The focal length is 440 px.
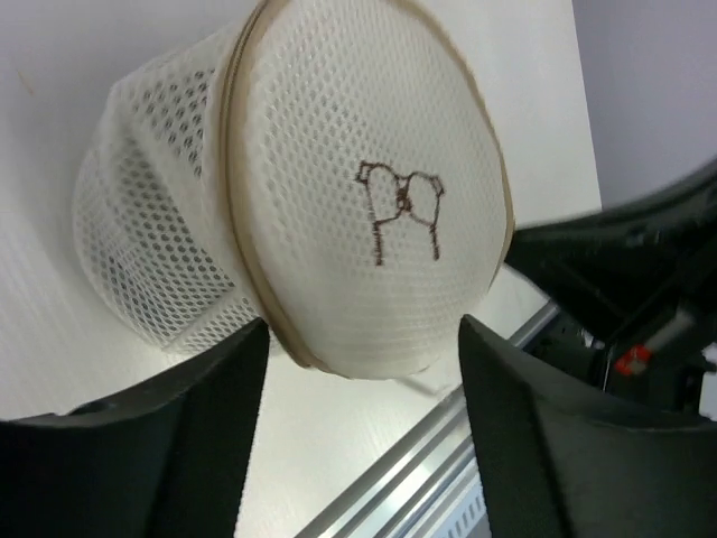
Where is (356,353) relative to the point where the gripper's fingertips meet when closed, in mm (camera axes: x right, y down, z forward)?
(-1, 11, 10)

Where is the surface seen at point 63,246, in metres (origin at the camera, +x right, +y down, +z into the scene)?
(-0.143, -0.012, 0.206)

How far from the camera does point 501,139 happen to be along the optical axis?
0.436 metres

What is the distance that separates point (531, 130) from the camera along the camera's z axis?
18.60 inches

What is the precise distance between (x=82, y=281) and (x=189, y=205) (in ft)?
0.336

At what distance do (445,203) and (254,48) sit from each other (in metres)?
0.104

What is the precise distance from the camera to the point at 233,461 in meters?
0.107

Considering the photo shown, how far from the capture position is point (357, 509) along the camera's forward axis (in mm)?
329

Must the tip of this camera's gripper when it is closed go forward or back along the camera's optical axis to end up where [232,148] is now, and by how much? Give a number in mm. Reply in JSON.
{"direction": "back", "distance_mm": 27}

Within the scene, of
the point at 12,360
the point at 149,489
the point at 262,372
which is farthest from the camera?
the point at 12,360

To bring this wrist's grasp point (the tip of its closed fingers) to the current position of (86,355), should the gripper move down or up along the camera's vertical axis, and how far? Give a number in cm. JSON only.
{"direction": "down", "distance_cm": 2.3}

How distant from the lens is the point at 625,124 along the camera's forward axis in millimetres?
601

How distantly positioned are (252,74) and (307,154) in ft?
0.091

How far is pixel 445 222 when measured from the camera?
7.72 inches

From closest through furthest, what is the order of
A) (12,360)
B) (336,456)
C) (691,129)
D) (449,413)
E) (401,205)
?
(401,205)
(12,360)
(336,456)
(449,413)
(691,129)

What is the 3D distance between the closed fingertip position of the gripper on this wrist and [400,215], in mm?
49

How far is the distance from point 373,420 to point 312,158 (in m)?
0.249

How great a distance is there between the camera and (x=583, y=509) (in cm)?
6.6

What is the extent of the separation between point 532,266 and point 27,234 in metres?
0.249

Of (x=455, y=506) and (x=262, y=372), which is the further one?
(x=455, y=506)

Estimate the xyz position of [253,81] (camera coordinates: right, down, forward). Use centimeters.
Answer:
(-3.2, -5.4, 12.5)

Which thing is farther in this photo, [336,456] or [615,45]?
[615,45]

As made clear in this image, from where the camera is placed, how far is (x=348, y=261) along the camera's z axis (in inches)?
6.02

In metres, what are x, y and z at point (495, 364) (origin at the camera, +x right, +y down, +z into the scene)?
(0.031, 0.022, 0.104)

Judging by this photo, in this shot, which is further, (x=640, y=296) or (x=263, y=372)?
(x=640, y=296)

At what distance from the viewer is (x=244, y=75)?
123 millimetres

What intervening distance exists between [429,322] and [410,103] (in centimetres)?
8.9
